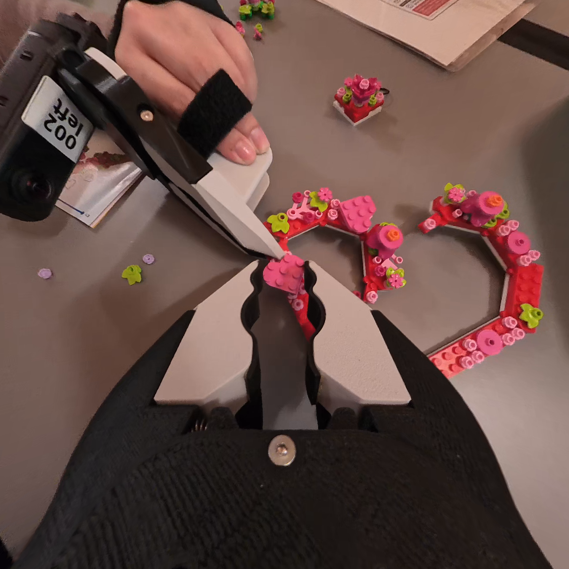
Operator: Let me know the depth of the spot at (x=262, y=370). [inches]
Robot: 6.4in.
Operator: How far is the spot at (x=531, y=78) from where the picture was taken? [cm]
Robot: 23.1cm.
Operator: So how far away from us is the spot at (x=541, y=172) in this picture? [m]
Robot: 0.201m.
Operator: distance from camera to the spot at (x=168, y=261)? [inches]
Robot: 7.4in.
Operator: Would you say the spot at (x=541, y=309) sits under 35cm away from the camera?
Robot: Yes.
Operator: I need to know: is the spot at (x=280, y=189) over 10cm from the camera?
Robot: Yes.
